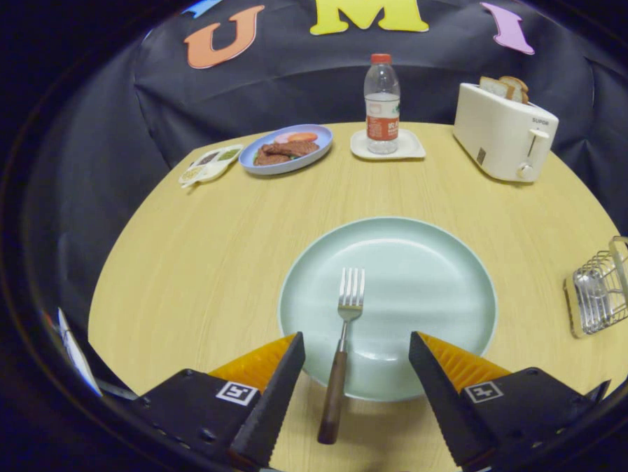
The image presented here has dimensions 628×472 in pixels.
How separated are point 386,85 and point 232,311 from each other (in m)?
0.430

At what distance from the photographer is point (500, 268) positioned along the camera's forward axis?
19.1cm

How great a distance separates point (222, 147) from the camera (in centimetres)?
61.4

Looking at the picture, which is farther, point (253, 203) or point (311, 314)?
point (253, 203)

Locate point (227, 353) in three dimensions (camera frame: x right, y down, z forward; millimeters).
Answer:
(-103, 142, 200)

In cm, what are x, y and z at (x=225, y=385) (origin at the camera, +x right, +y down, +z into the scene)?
(-4.4, 7.2, 7.1)

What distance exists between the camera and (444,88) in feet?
1.467

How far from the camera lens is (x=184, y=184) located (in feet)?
1.559

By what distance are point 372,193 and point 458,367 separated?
0.957 feet

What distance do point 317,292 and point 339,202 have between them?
162 mm

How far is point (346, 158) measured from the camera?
0.419 metres

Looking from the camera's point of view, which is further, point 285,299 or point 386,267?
point 386,267

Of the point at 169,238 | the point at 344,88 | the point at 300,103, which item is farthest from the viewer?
the point at 300,103

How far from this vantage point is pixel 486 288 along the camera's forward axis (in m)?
0.165

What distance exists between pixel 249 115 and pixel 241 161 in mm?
371

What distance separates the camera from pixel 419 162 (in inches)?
14.50

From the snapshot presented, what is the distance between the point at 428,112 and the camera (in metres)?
0.536

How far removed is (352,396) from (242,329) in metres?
0.138

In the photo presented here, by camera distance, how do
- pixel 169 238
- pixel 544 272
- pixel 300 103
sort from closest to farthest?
pixel 544 272 → pixel 169 238 → pixel 300 103

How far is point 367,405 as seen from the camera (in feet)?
0.454

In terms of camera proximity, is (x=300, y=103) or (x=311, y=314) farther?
(x=300, y=103)

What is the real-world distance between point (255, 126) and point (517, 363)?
908 mm

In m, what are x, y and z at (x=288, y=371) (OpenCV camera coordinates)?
(-0.019, 0.086, 0.105)
